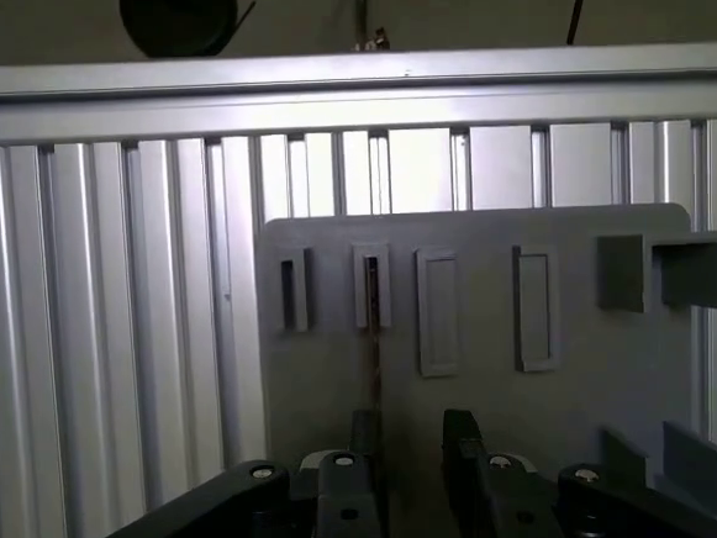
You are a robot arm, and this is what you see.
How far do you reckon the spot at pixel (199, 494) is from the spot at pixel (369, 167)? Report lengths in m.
0.172m
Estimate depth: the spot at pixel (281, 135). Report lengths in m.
0.236m
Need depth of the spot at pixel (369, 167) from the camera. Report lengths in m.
0.235m
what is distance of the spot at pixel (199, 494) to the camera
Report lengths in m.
0.096m
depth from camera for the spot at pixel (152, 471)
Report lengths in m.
0.240m
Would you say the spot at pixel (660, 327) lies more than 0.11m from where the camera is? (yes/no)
yes
